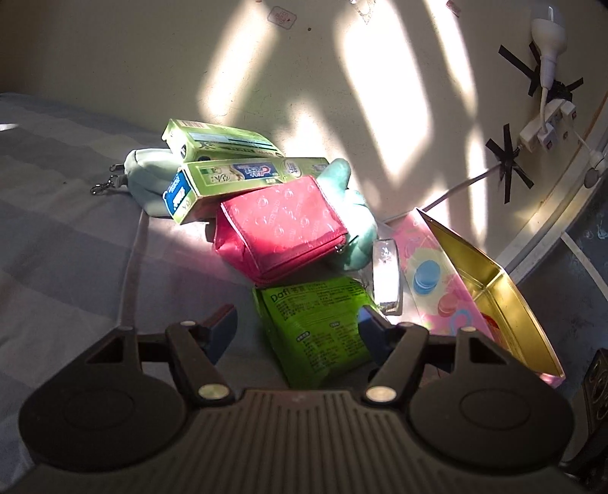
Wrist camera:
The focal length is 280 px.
(1) In the actual world, the green Dofi packet seen at x=315, y=326 is how far from the pink zip pouch seen at x=281, y=227 in millimeters? Format: JSON
Solution: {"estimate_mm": 74}
(2) Of the pink zip pouch seen at x=281, y=227 and pixel x=102, y=379, which lies nearer to the camera? Format: JSON
Solution: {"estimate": "pixel x=102, y=379"}
(3) How far away does pixel x=453, y=173 sit from the point where this was shot in millimeters? Format: JSON
Solution: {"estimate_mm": 458}
(4) Is the gold tin seen at x=505, y=296 or the grey-blue sheet seen at x=56, y=236 the nearer one? Format: JSON
Solution: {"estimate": "grey-blue sheet"}
